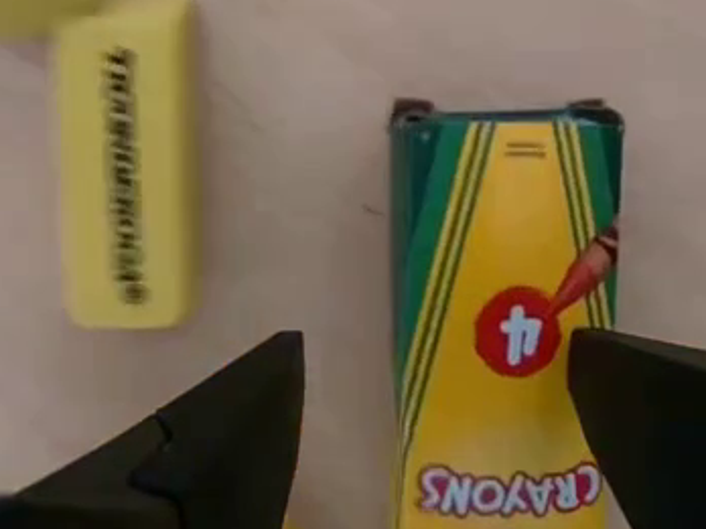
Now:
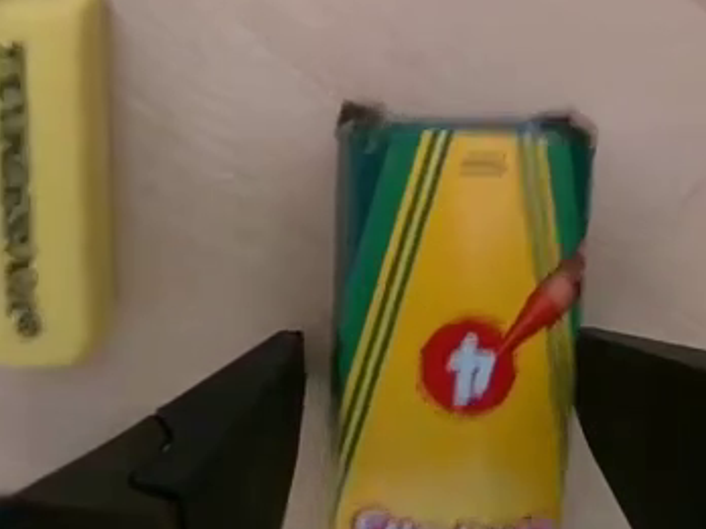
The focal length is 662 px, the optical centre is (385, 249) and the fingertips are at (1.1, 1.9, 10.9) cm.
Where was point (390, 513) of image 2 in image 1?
[452, 470]
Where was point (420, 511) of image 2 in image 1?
[480, 466]
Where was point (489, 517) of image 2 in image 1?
[544, 466]
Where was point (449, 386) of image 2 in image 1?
[502, 347]
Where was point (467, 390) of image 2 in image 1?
[518, 351]
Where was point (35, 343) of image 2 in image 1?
[141, 310]
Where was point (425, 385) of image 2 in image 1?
[480, 347]
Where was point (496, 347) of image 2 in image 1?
[541, 313]
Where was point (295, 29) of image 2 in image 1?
[357, 31]
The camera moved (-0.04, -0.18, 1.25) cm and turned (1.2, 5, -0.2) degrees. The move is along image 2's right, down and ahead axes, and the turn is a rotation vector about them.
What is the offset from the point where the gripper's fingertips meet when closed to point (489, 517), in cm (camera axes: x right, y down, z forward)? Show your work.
Same point in image 1: (544, 466)
Lens distortion: small
Corrected for the turn = (544, 466) rotated by (-1.2, -5, 0.2) degrees = (484, 478)
Parallax in y = 478 - 517 = -39 px
Pixels from centre = 478 - 249 = 229 px
Depth = (focal length · move down - pixels from centre · move ahead) / parallax = (662 · (-0.18) - 229 · 1.25) / (-39) = (-119.16 - 286.25) / (-39) = -405.41 / (-39) = 10.4 cm
Right of the camera = (x - centre x) · depth / focal length = (489 - 385) · 10.4 / 662 = 1.6 cm
Down from the camera = (y - centre y) · depth / focal length = (517 - 249) · 10.4 / 662 = 4.2 cm
Offset = (right, down, depth) - fingertips = (1.6, 4.2, 10.4) - (1.1, 1.9, 10.9) = (0.5, 2.3, -0.5) cm
If I closed now, would that point be between the fingertips? no
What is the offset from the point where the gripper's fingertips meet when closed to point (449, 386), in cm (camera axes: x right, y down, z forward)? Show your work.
Same point in image 1: (502, 347)
Lens distortion: small
Corrected for the turn = (502, 347) rotated by (-1.2, -5, 0.2) degrees = (443, 360)
Parallax in y = 360 - 386 = -26 px
Pixels from centre = 360 - 249 = 111 px
Depth = (focal length · move down - pixels from centre · move ahead) / parallax = (662 · (-0.18) - 111 · 1.25) / (-26) = (-119.16 - 138.75) / (-26) = -257.91 / (-26) = 9.9 cm
Right of the camera = (x - centre x) · depth / focal length = (449 - 385) · 9.9 / 662 = 1.0 cm
Down from the camera = (y - centre y) · depth / focal length = (386 - 249) · 9.9 / 662 = 2.0 cm
Offset = (right, down, depth) - fingertips = (1.0, 2.0, 9.9) - (1.1, 1.9, 10.9) = (-0.1, 0.1, -1.0) cm
If I closed now, would that point be between the fingertips? yes
